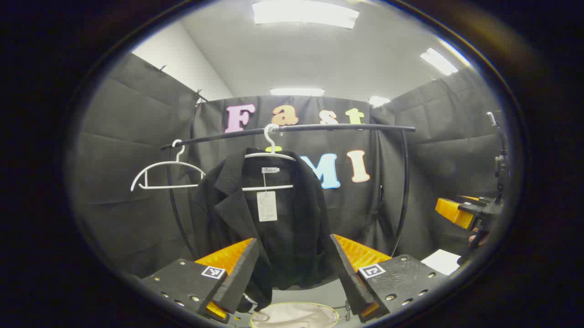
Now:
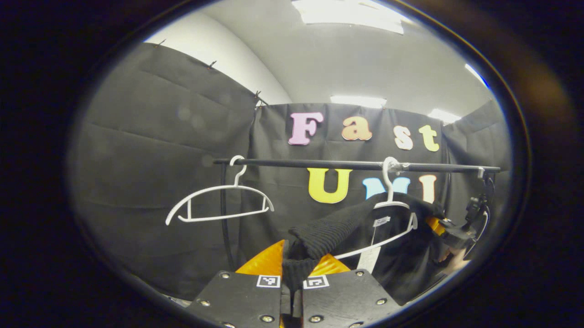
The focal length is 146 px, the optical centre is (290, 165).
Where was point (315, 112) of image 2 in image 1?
[248, 104]
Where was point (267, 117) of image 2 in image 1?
[206, 112]
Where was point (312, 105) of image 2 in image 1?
[246, 98]
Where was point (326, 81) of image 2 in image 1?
[265, 75]
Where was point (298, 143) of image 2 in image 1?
[232, 133]
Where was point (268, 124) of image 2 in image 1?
[207, 118]
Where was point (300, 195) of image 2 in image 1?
hidden
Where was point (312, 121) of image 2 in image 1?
[245, 112]
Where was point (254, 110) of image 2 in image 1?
[195, 106]
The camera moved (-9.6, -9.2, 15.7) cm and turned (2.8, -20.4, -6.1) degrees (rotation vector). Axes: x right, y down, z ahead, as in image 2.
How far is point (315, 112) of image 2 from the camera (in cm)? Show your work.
Match in image 1: (248, 104)
Lens distortion: too large to triangulate
Depth ≈ 115.6 cm
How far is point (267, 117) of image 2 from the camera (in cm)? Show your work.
Match in image 1: (206, 112)
Lens distortion: too large to triangulate
Depth ≈ 126.7 cm
